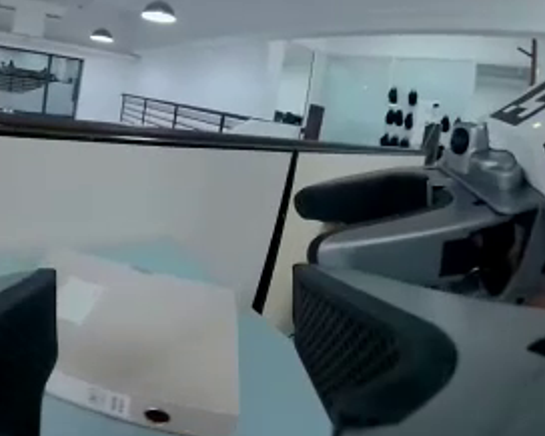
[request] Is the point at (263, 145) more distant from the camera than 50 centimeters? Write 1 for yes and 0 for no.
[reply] 1
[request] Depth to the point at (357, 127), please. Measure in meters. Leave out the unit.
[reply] 5.116
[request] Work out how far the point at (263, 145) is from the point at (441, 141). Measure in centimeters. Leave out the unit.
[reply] 436.5
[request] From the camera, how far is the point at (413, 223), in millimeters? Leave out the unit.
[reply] 158
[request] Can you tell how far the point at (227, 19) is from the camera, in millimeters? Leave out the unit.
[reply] 3844
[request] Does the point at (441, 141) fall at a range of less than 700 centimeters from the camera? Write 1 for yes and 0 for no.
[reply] 1
